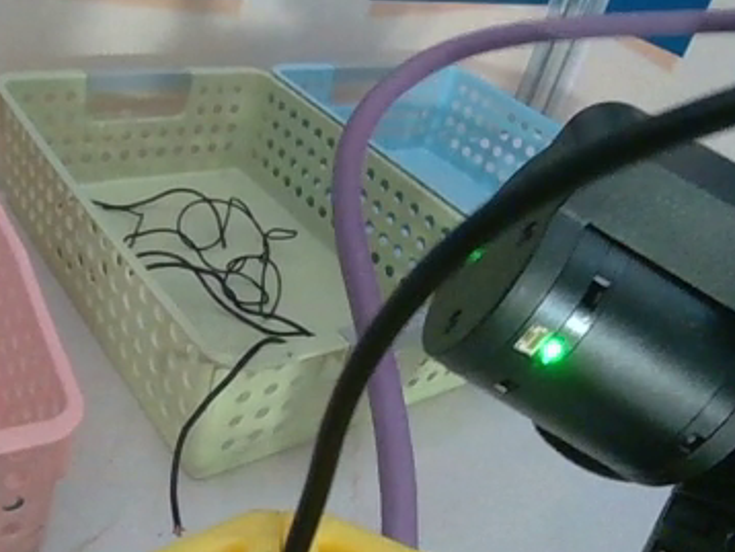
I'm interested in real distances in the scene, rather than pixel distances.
[request] Find the distance between the point at (288, 17) and the point at (670, 368).
[reply] 54.1 cm
[request] how about the point at (522, 257), is it farther than 11 cm from the camera
Yes or no?
[reply] yes
[request] Which is closer to where the photo was taken from, the point at (598, 74) or the point at (76, 1)?
[reply] the point at (76, 1)
[request] Is the point at (670, 368) further back in the scene than the point at (288, 17)? Yes or no?
[reply] no
